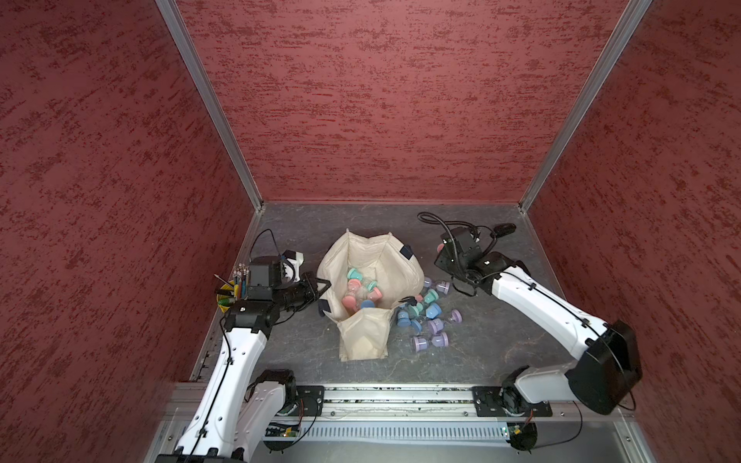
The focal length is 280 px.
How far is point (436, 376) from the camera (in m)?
0.80
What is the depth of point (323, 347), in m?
0.85
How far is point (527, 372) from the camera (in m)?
0.64
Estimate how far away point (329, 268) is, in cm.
81.5
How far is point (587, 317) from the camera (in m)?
0.46
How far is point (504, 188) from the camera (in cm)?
120.1
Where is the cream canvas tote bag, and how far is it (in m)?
(381, 257), 0.965 m
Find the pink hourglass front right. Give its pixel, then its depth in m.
(351, 302), 0.871 m
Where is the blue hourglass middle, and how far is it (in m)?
(433, 310), 0.894 m
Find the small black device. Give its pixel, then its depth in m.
(500, 230), 1.098 m
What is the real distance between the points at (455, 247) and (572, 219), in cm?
62.8
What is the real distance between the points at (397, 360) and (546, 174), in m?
0.91
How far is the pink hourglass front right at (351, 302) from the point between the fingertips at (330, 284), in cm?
14.2
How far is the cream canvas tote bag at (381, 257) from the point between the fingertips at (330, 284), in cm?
25.5
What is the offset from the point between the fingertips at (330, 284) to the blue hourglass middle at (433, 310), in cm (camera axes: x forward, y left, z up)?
13.5, -30.8, -11.0
